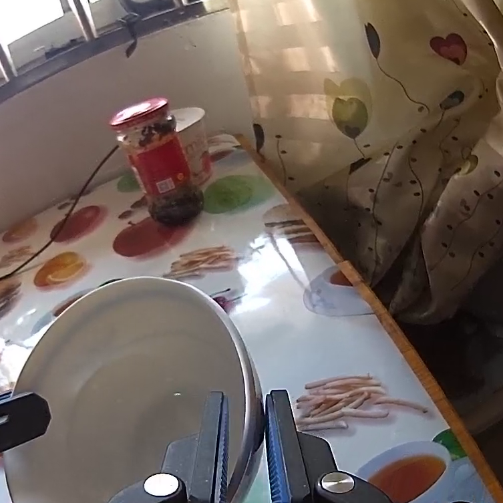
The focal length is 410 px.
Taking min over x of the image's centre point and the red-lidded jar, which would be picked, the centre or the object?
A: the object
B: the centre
A: the object
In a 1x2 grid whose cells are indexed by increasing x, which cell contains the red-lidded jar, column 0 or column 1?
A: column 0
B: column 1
A: column 0
